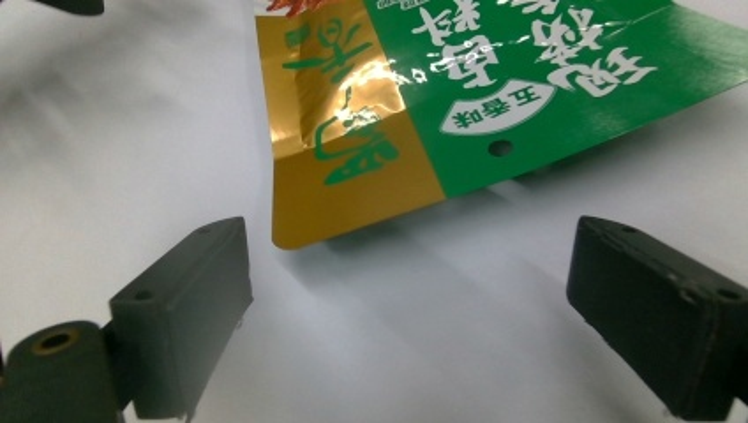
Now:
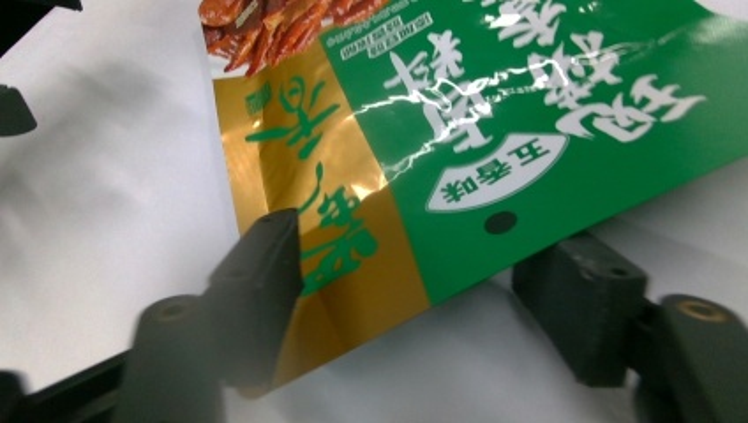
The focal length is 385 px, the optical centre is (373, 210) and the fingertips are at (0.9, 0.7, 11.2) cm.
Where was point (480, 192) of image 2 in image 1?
[485, 123]
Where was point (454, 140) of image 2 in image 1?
[464, 79]
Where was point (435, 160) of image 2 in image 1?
[448, 93]
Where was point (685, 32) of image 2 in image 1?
[654, 18]
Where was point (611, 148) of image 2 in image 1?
[585, 100]
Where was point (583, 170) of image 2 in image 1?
[564, 114]
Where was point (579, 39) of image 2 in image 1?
[574, 13]
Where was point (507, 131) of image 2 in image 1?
[509, 77]
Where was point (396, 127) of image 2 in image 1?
[418, 65]
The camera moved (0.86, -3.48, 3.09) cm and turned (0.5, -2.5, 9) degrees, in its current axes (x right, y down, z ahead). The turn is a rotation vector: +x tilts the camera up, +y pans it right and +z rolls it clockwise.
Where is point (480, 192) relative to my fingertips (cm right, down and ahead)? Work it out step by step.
In image 1: (485, 123)
Lens distortion: small
With the camera's turn undone = (485, 123) rotated by (-0.5, 2.5, -9) degrees = (488, 107)
Disparity in y = 107 − 192 = -85 px
Pixels from centre = 107 − 210 = -103 px
Depth = (focal length × move down − pixels from centre × move ahead) ÷ disparity = (385 × (-3.48) − (-103) × 3.09) ÷ (-85) = (-1339.8 − (-318.27)) ÷ (-85) = -1021.53 ÷ (-85) = 12.0 cm
Right of the camera = (x − centre x) × depth ÷ focal length = (480 − 373) × 12.0 ÷ 385 = 3.3 cm
Down from the camera = (y − centre y) × depth ÷ focal length = (192 − 210) × 12.0 ÷ 385 = -0.6 cm
From the fingertips = (right, down, depth) − fingertips = (3.3, -0.6, 12.0) − (0.9, 0.7, 11.2) = (2.4, -1.3, 0.8) cm
Would closing now pinch that exact spot? maybe
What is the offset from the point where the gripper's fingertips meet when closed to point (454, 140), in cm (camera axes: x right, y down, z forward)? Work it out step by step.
In image 1: (464, 79)
Lens distortion: small
With the camera's turn undone = (464, 79) rotated by (-0.5, 2.5, -9) degrees = (460, 67)
Disparity in y = 67 − 140 = -73 px
Pixels from centre = 67 − 210 = -143 px
Depth = (focal length × move down − pixels from centre × move ahead) ÷ disparity = (385 × (-3.48) − (-143) × 3.09) ÷ (-73) = (-1339.8 − (-441.87)) ÷ (-73) = -897.93 ÷ (-73) = 12.3 cm
Right of the camera = (x − centre x) × depth ÷ focal length = (454 − 373) × 12.3 ÷ 385 = 2.6 cm
Down from the camera = (y − centre y) × depth ÷ focal length = (140 − 210) × 12.3 ÷ 385 = -2.2 cm
From the fingertips = (right, down, depth) − fingertips = (2.6, -2.2, 12.3) − (0.9, 0.7, 11.2) = (1.7, -2.9, 1.1) cm
Would closing now pinch that exact spot? no
